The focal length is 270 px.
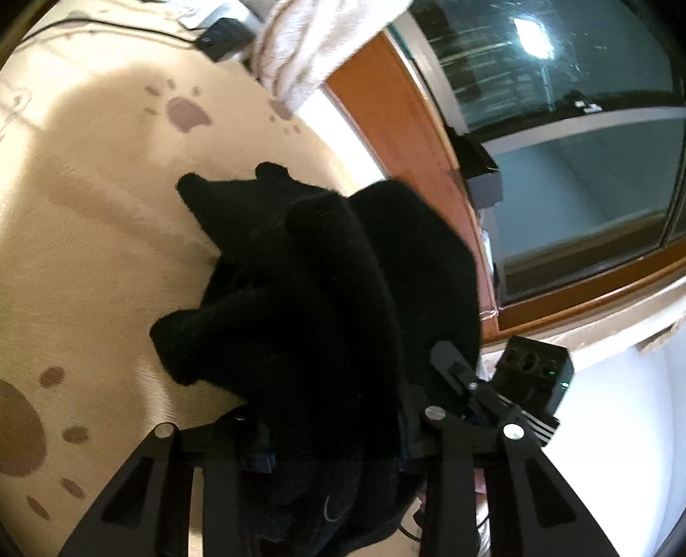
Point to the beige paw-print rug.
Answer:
(80, 212)

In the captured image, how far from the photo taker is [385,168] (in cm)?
40.2

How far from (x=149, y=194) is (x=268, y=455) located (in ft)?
0.46

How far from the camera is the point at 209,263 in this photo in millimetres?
145

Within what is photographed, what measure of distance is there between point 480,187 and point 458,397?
343 millimetres

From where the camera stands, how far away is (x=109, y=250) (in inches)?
3.60

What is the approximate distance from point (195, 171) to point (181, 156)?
0.050 ft

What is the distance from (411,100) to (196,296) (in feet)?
1.13

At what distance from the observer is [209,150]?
0.17m

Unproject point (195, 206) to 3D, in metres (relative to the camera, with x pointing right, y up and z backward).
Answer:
(-0.082, 0.041, -0.131)

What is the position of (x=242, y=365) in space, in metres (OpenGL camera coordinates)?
(-0.035, -0.031, -0.087)

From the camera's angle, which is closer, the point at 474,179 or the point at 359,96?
the point at 359,96

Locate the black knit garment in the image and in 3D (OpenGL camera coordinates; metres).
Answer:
[326,300], at (-0.006, -0.008, -0.097)

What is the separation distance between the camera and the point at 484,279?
0.63 meters

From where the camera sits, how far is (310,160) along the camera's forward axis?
0.30 metres

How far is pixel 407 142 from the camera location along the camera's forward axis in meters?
0.35

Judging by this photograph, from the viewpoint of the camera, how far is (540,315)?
83.9cm

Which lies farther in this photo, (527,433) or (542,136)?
(542,136)

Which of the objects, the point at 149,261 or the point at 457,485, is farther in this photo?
the point at 149,261
